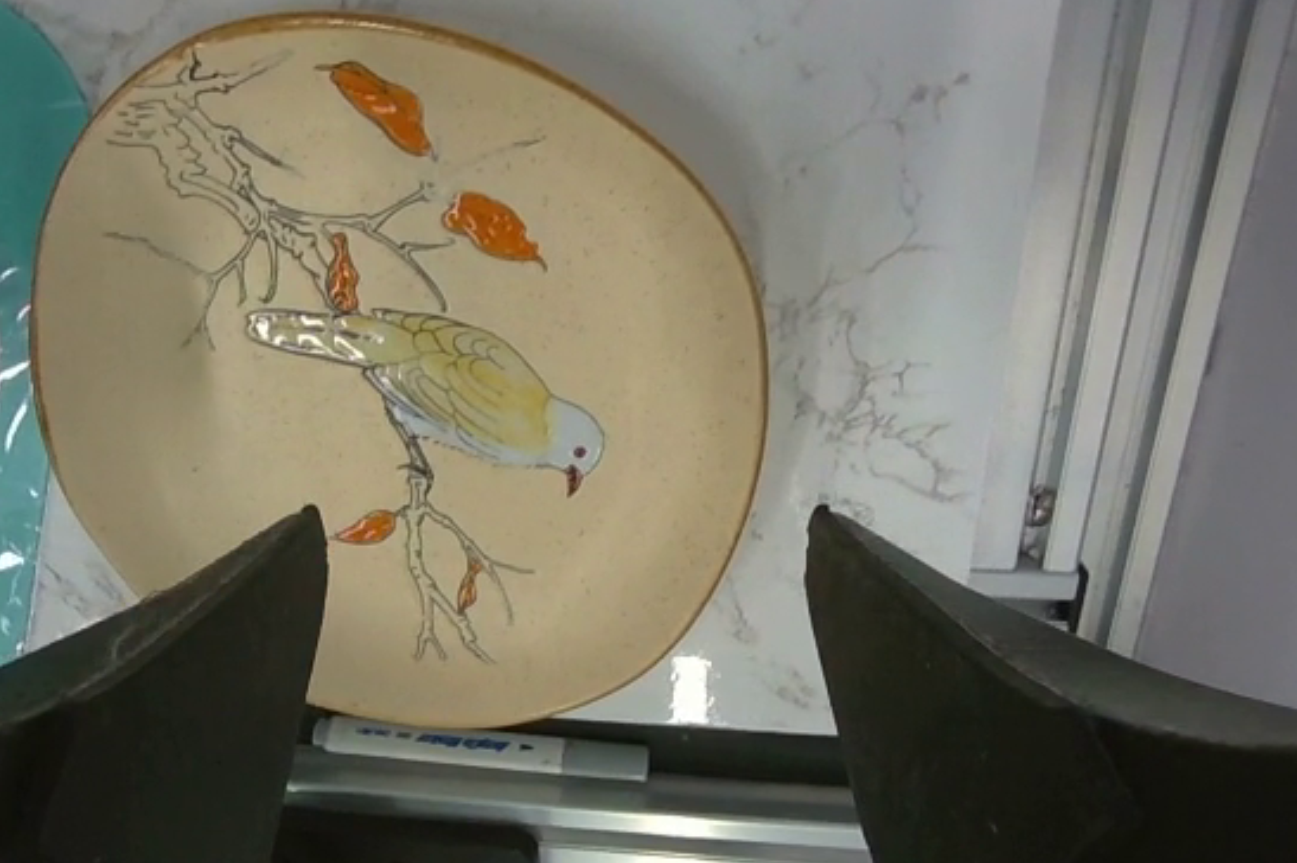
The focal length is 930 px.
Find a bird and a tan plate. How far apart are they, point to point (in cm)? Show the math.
Bird: at (456, 387), depth ~ 25.8 cm
Tan plate: at (368, 271), depth ~ 24.8 cm
Gap in the image plane ~ 3.8 cm
Depth gap = 25.8 - 24.8 = 1.0 cm
Distance = sqrt(gap in the image plane**2 + depth gap**2) = sqrt(3.8**2 + 1.0**2) = 3.9 cm
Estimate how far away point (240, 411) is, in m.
0.268
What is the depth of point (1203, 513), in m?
0.269
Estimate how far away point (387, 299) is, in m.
0.250
